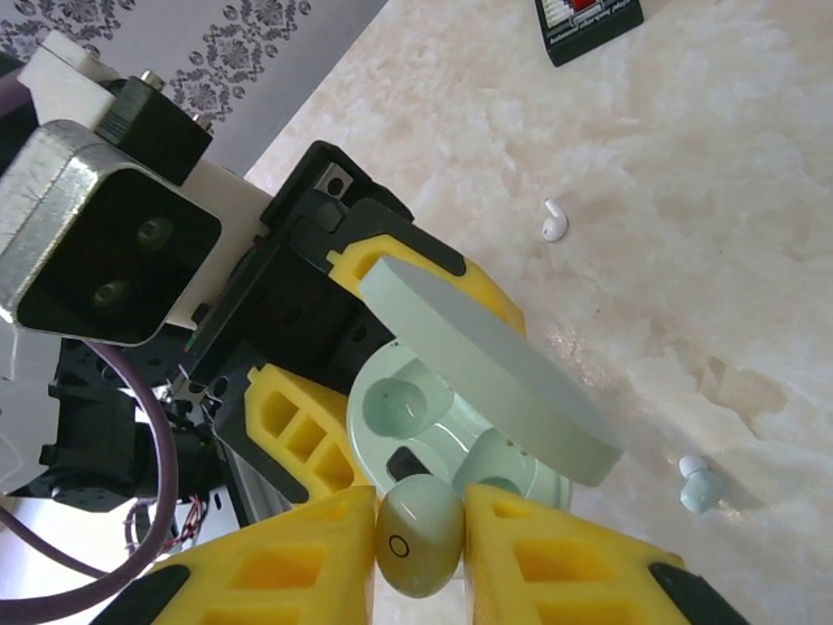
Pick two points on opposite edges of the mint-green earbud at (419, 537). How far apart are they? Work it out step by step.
True size ≈ 2.0 cm
Edges: (419, 474), (419, 598)
Size in pixels = 598 − 474 = 124 px
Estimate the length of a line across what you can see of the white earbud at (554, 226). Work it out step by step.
True size ≈ 2.7 cm
Edges: (553, 242), (557, 204)
Size in pixels = √((557 − 553)² + (242 − 204)²) = 38 px
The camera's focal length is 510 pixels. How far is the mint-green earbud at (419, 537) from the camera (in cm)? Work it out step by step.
Depth = focal length × true size ÷ size in pixels = 510 × 2.0 ÷ 124 = 8.2 cm
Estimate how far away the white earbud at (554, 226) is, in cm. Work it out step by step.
Depth = focal length × true size ÷ size in pixels = 510 × 2.7 ÷ 38 = 36.2 cm
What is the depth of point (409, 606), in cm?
32.1
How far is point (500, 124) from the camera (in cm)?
40.7
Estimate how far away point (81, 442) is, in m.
0.37
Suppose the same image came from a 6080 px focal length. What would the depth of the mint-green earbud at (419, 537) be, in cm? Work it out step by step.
Depth = focal length × true size ÷ size in pixels = 6080 × 2.0 ÷ 124 = 98.1 cm
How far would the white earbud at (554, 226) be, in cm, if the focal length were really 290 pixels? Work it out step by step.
Depth = focal length × true size ÷ size in pixels = 290 × 2.7 ÷ 38 = 20.6 cm
